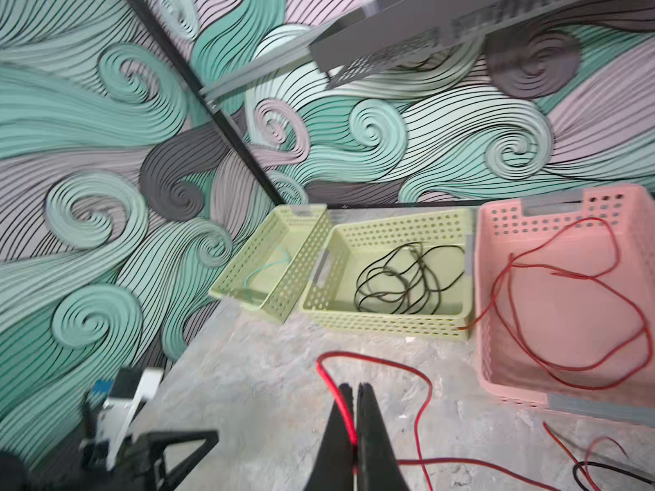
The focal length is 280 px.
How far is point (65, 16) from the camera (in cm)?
53.4
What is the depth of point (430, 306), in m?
0.49
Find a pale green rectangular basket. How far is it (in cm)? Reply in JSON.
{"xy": [358, 242], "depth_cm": 63.6}
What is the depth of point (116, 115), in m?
0.60
